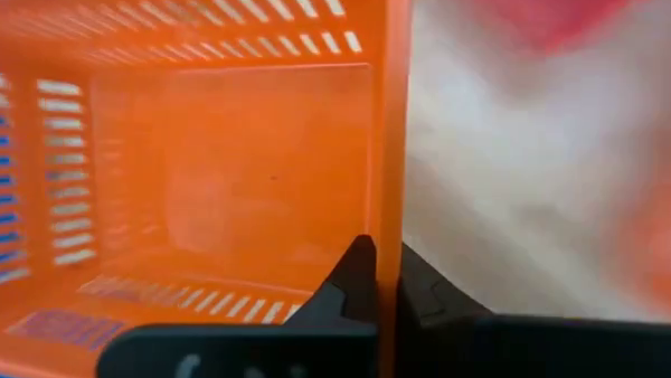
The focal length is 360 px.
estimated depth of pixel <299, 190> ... 18.6cm
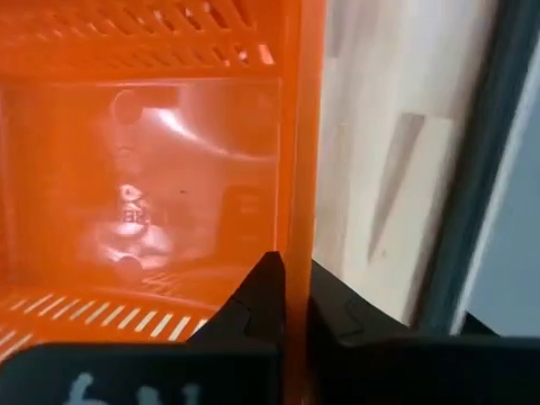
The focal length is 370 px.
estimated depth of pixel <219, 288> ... 20.5cm
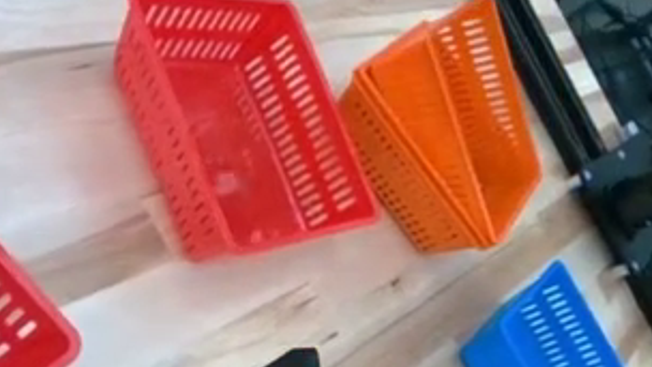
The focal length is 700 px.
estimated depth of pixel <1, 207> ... 35.5cm
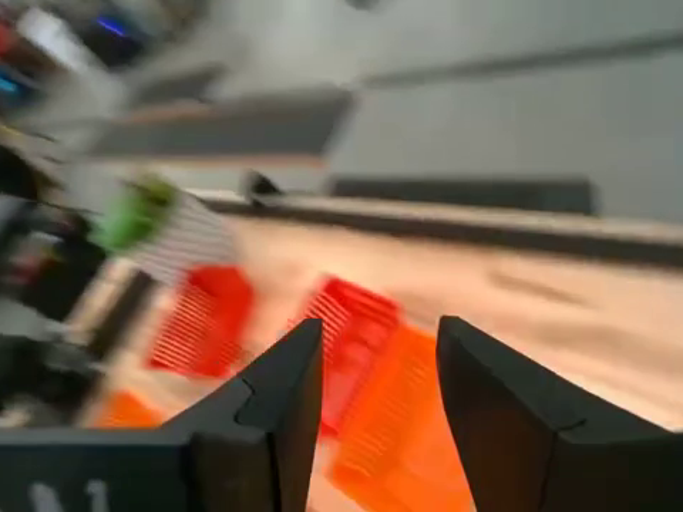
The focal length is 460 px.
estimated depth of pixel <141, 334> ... 72.5cm
